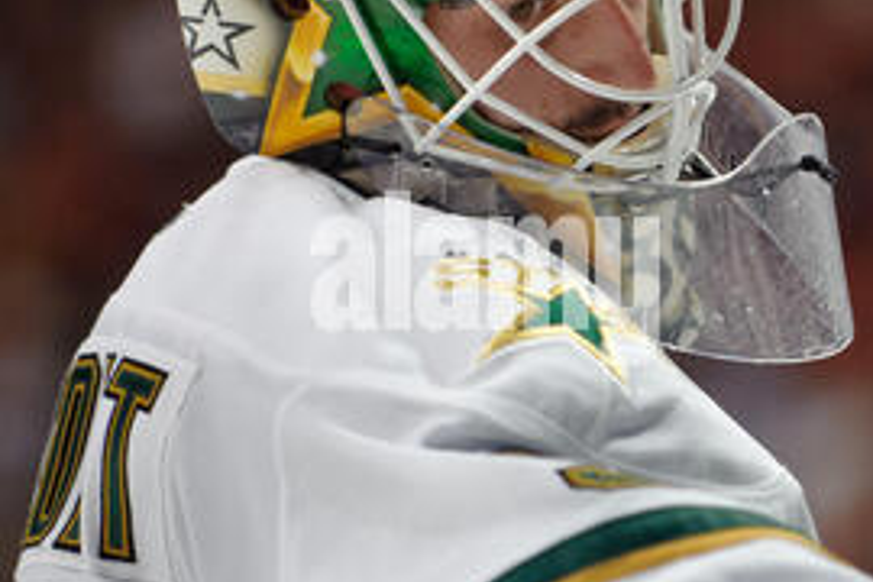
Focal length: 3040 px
Question: At what distance from the camera does the clear visor at pixel x=690, y=234 appear?
Answer: 1.67 m

Question: I'd like the distance from the camera to the jersey nameplate at pixel x=108, y=463.
Answer: 1.40 m

Question: Is the star logo on jersey shoulder at pixel x=544, y=308 more distant from the camera than 2 m? (Y/N)
Answer: N

